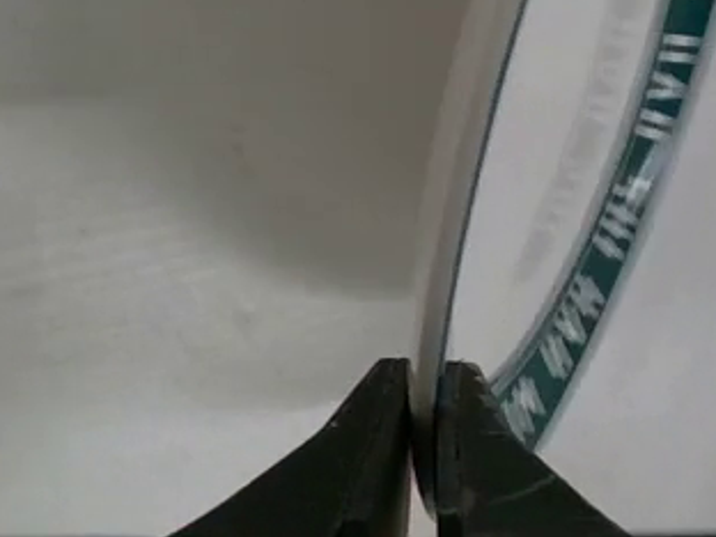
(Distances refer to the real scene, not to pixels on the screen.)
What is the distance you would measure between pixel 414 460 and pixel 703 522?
302 millimetres

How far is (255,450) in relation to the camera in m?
0.230

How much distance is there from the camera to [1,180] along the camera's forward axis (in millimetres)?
169

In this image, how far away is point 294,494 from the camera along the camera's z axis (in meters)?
0.089

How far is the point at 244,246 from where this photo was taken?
7.89 inches

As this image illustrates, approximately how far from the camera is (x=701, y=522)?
1.255ft

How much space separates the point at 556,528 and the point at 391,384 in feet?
0.170

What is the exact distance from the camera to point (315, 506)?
85mm

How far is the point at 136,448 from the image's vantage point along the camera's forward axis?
211 millimetres

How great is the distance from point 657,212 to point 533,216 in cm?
5.8

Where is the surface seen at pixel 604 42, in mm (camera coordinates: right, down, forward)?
(63, -58, 224)

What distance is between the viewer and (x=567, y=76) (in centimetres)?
22.3

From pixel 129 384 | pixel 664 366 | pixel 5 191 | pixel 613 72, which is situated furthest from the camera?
pixel 664 366

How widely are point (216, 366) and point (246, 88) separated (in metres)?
0.066

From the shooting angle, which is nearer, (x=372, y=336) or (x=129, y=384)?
(x=129, y=384)

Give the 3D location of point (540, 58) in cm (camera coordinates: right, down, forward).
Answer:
(4.5, -5.1, 21.6)

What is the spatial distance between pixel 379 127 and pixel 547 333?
0.071 meters

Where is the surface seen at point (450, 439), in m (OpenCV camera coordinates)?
(0.011, 0.020, 0.103)

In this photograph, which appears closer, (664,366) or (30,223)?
(30,223)

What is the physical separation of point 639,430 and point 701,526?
0.097 metres

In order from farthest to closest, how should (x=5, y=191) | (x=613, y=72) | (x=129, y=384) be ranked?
(x=613, y=72) > (x=129, y=384) > (x=5, y=191)

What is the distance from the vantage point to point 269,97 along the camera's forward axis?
188mm

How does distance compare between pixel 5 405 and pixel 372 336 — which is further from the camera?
pixel 372 336
